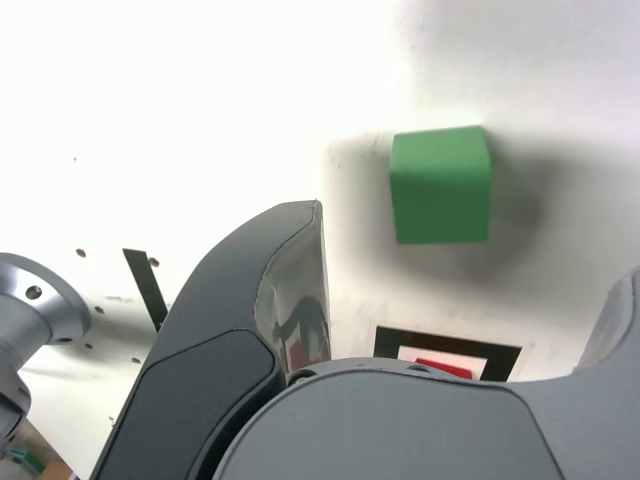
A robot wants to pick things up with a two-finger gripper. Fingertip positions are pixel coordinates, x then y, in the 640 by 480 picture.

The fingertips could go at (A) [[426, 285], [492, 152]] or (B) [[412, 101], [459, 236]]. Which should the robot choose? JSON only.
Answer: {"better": "B", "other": "finger_hits_object"}

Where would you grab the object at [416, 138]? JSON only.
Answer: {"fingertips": [[373, 179], [508, 170]]}

